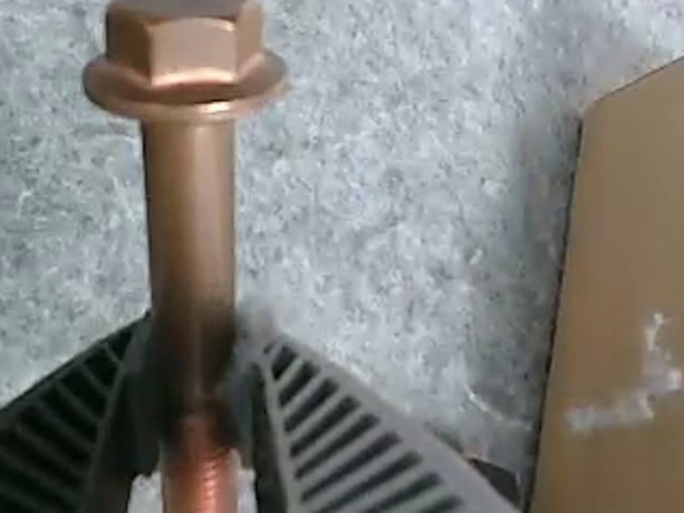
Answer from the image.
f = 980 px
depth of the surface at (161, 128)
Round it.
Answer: 0.10 metres or so.
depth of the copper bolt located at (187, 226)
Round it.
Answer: 0.10 metres or so.
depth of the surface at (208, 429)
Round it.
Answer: 0.12 metres or so.
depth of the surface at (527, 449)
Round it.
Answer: 0.25 metres or so.
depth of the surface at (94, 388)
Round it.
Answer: 0.12 metres or so.
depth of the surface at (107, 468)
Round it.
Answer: 0.11 metres or so.
